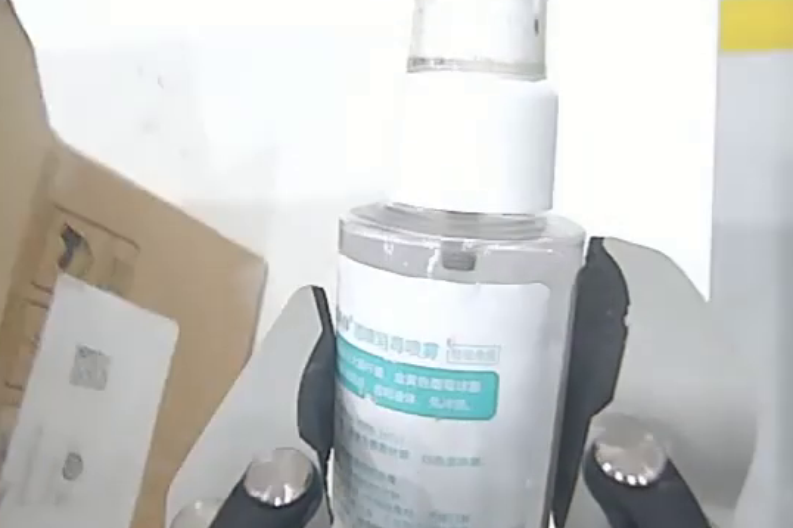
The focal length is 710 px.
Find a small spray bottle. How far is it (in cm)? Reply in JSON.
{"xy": [459, 275], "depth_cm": 9.2}
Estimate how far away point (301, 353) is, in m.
0.109
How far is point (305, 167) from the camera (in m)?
0.418
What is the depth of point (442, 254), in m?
0.091
